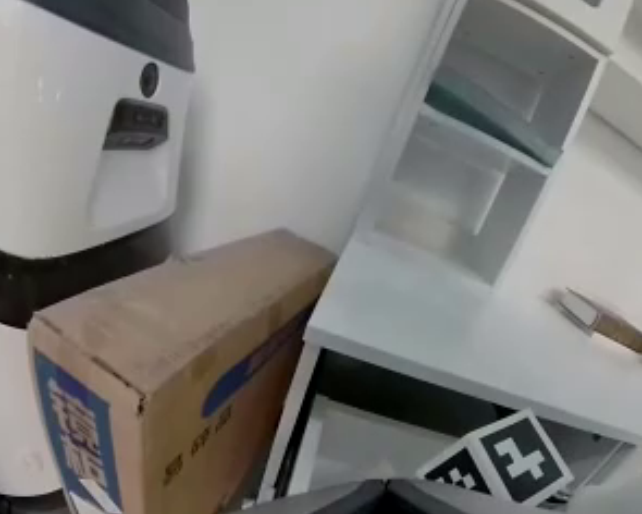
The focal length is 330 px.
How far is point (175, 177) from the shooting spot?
2.208 feet

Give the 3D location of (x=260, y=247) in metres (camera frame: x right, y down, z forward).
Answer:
(-0.115, -0.020, 0.635)

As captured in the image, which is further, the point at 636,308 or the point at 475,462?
the point at 636,308

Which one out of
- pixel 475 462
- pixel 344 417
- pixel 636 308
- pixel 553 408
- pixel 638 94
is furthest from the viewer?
pixel 636 308

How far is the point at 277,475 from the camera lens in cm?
33.1

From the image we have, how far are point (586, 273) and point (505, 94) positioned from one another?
520 mm

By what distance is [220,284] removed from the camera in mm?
447

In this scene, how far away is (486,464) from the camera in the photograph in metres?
0.170

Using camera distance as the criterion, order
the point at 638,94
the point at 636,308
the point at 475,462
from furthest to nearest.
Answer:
1. the point at 636,308
2. the point at 638,94
3. the point at 475,462

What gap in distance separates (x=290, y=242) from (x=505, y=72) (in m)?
0.627

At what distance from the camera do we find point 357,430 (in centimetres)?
32.5

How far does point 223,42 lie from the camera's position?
77.0 cm

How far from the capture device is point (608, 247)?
2.279 ft

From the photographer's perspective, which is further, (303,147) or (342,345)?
(303,147)

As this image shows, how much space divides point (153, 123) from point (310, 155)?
0.363 meters

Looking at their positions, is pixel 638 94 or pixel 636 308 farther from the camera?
pixel 636 308

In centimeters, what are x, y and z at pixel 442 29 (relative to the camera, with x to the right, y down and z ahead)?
(17.9, -38.1, 47.6)

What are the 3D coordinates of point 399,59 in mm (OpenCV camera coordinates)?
(160, -454, 701)

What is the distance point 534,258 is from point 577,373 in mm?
489

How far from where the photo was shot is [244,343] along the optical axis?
0.398 m

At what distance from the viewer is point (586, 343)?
19.33 inches

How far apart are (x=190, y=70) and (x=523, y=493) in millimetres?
781

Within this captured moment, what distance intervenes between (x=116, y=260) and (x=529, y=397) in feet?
2.057
